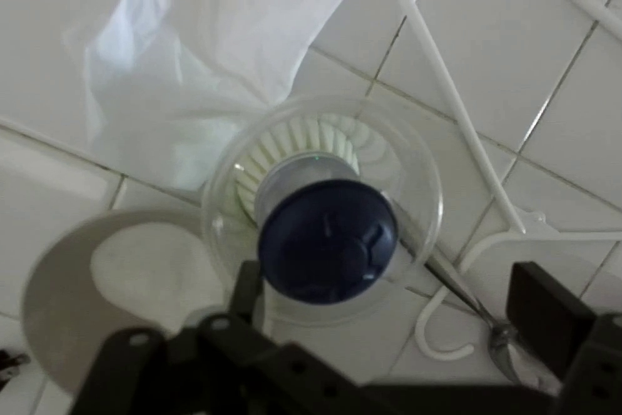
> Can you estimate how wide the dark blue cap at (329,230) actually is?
5.3 centimeters.
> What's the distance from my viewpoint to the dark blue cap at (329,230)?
16.6 centimeters.
